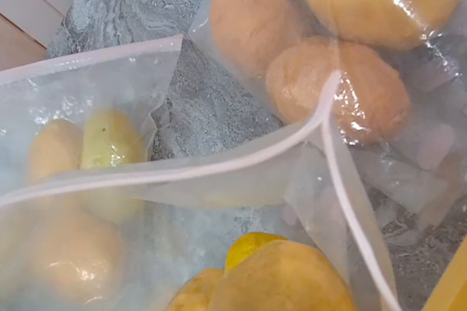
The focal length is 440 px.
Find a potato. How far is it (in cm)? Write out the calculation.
Position in the image: (373, 99)
Edge pixels: (271, 66), (409, 109)
Apparent size = √((409 - 271)² + (109 - 66)²) = 145 px
Real size ≈ 8.7 cm
Distance from the camera = focal length · real size / apparent size = 440 · 8.7 / 145 = 26.4 cm
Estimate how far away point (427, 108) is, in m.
0.271
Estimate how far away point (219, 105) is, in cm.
36.8
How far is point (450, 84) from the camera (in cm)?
26.7
